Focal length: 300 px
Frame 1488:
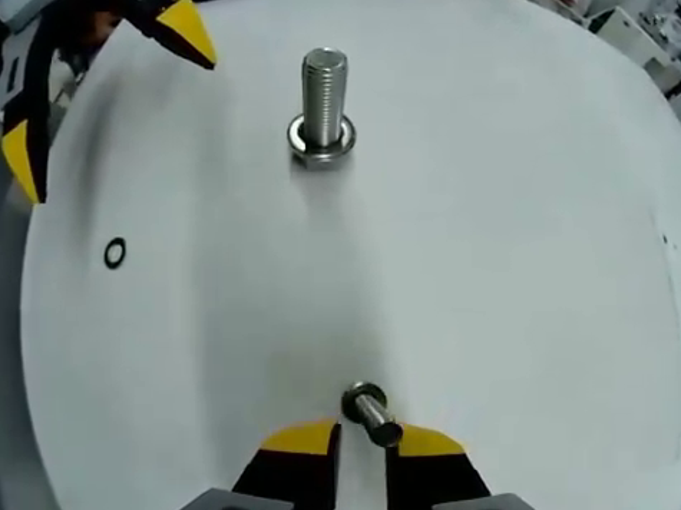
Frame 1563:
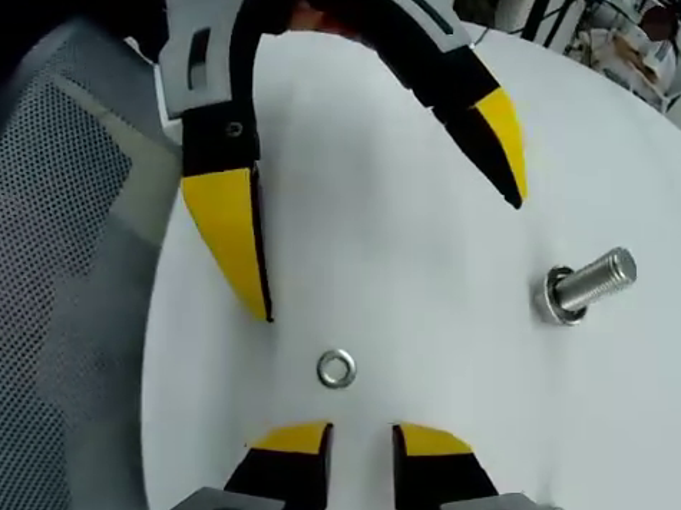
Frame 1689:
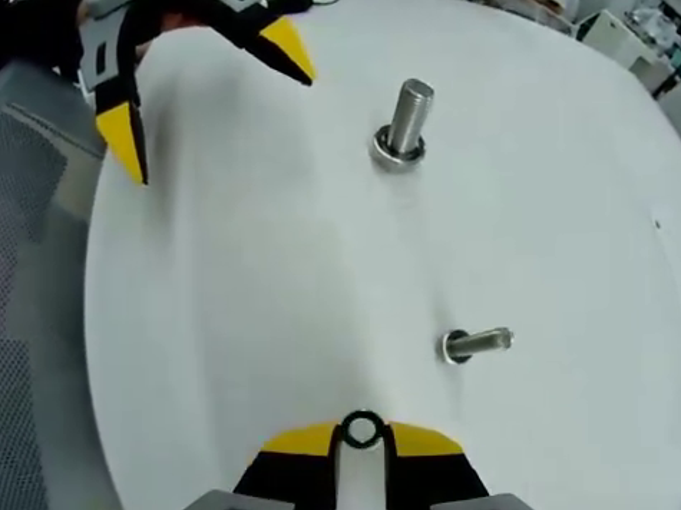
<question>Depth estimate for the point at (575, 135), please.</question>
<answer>about 248 millimetres</answer>
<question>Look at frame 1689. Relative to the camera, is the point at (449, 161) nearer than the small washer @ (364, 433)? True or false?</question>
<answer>false</answer>
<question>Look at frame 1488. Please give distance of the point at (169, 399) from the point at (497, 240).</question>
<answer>about 196 millimetres</answer>
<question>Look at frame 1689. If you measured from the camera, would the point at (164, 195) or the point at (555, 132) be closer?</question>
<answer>the point at (164, 195)</answer>
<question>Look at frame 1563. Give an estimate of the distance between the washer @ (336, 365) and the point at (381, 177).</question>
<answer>about 116 millimetres</answer>
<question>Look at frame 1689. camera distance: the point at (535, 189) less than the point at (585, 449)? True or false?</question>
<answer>false</answer>
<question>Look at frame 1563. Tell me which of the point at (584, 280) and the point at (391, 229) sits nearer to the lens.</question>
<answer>the point at (584, 280)</answer>
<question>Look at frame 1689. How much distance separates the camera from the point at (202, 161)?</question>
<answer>about 203 millimetres</answer>
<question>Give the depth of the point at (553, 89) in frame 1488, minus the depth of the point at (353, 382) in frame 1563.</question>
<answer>83 millimetres</answer>
